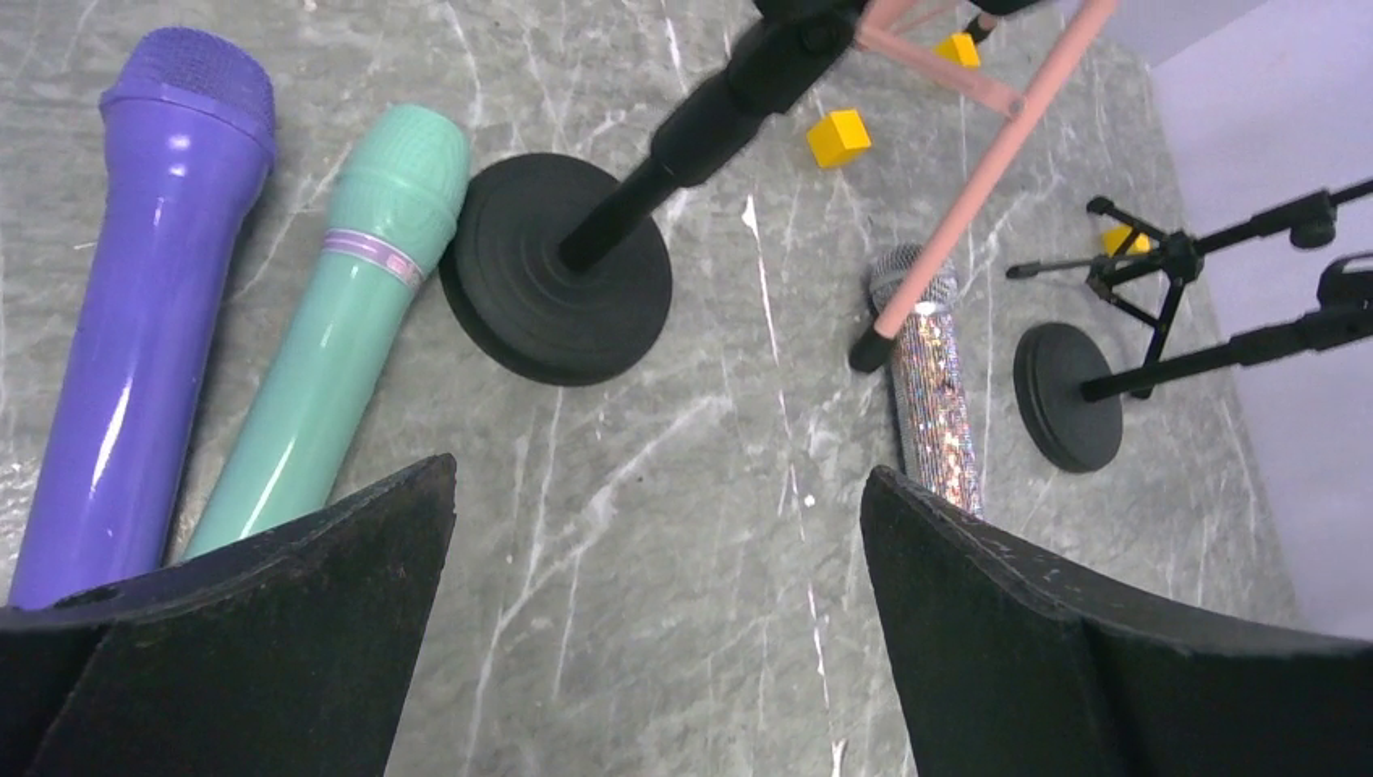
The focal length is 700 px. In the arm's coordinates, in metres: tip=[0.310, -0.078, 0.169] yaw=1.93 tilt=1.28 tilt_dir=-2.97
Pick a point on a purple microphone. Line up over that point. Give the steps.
Purple microphone: pixel (188, 109)
Where the gripper would land: (464, 547)
Gap right in the picture: about -0.114 m
Gap up in the picture: about 0.122 m
Picture right, in the arm's axes = (cos(yaw), sin(yaw)) = (cos(1.93), sin(1.93)) = (-0.352, 0.936)
Picture up, in the arm's axes = (-sin(yaw), cos(yaw)) = (-0.936, -0.352)
Move = gap right * picture right + gap up * picture up = -0.114 * (-0.352, 0.936) + 0.122 * (-0.936, -0.352) = (-0.074, -0.150) m
Target = tip + move = (0.310, -0.078) + (-0.074, -0.150) = (0.236, -0.228) m
Length of the move = sqrt((-0.074)^2 + (-0.150)^2) = 0.167 m
Lined up to begin with (within 0.02 m)? 0.167 >= 0.02, so no
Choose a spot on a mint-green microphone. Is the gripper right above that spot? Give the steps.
Mint-green microphone: pixel (402, 178)
Where the gripper would land: (464, 547)
Gap right in the picture: about -0.050 m
Gap up in the picture: about 0.123 m
Picture right, in the arm's axes = (cos(yaw), sin(yaw)) = (cos(1.93), sin(1.93)) = (-0.352, 0.936)
Picture up, in the arm's axes = (-sin(yaw), cos(yaw)) = (-0.936, -0.352)
Move = gap right * picture right + gap up * picture up = -0.050 * (-0.352, 0.936) + 0.123 * (-0.936, -0.352) = (-0.098, -0.090) m
Target = tip + move = (0.310, -0.078) + (-0.098, -0.090) = (0.212, -0.168) m
Length of the move = sqrt((-0.098)^2 + (-0.090)^2) = 0.133 m
Lined up (within 0.02 m)? 0.133 >= 0.02, so no
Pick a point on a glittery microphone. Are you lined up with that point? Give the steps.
Glittery microphone: pixel (926, 379)
Where the gripper would land: (464, 547)
Gap right in the picture: about 0.236 m
Gap up in the picture: about 0.105 m
Picture right, in the arm's axes = (cos(yaw), sin(yaw)) = (cos(1.93), sin(1.93)) = (-0.352, 0.936)
Picture up, in the arm's axes = (-sin(yaw), cos(yaw)) = (-0.936, -0.352)
Move = gap right * picture right + gap up * picture up = 0.236 * (-0.352, 0.936) + 0.105 * (-0.936, -0.352) = (-0.181, 0.184) m
Target = tip + move = (0.310, -0.078) + (-0.181, 0.184) = (0.129, 0.106) m
Length of the move = sqrt((-0.181)^2 + 0.184^2) = 0.258 m
Lined up (within 0.02 m)? 0.258 >= 0.02, so no
